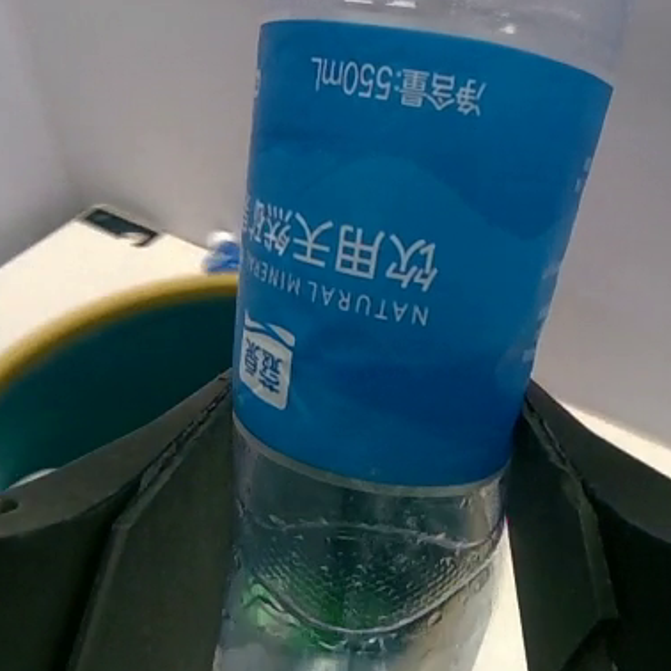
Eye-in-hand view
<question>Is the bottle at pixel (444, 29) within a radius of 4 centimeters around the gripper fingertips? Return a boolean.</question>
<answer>False</answer>
